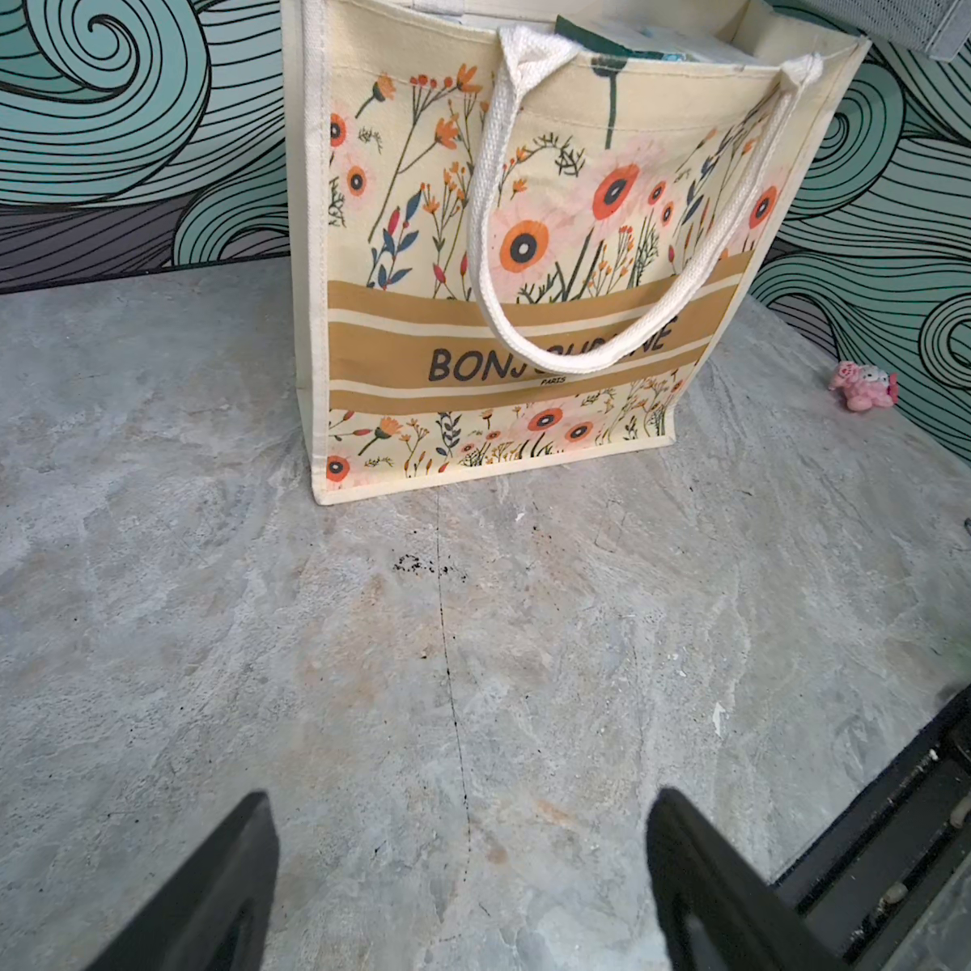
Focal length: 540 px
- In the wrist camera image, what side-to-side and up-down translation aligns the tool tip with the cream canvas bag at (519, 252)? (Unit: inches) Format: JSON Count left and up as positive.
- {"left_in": -1.3, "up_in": 2.5}
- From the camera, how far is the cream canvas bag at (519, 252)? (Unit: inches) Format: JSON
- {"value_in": 12.1}
